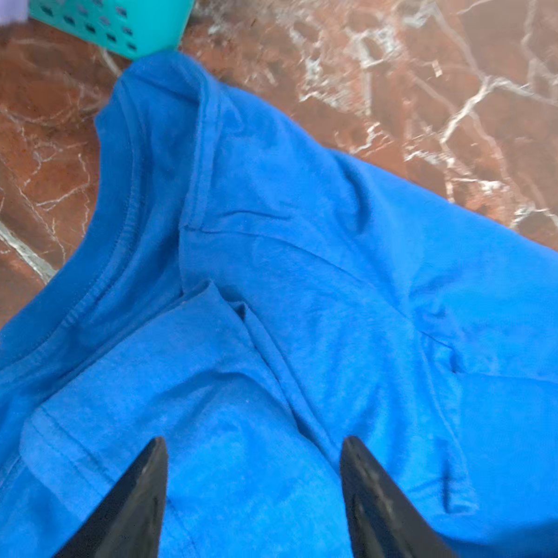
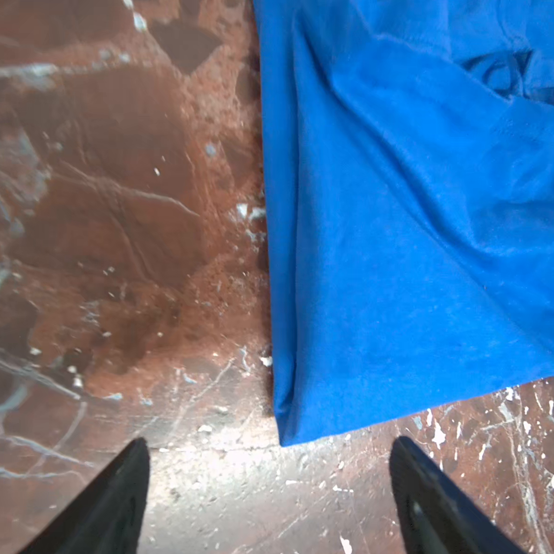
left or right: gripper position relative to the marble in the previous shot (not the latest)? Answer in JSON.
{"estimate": "left"}
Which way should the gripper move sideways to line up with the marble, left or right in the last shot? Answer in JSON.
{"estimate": "left"}
